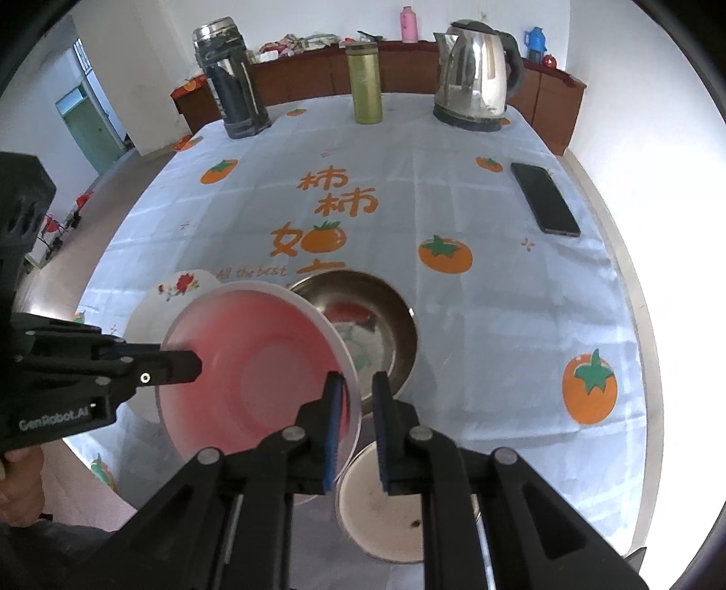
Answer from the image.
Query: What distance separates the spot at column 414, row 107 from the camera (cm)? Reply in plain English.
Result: The spot at column 414, row 107 lies at roughly 52.3 cm from the camera.
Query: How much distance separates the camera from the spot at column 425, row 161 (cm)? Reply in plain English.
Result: The distance from the camera to the spot at column 425, row 161 is 40.0 cm.
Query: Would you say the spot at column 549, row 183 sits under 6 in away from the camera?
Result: no
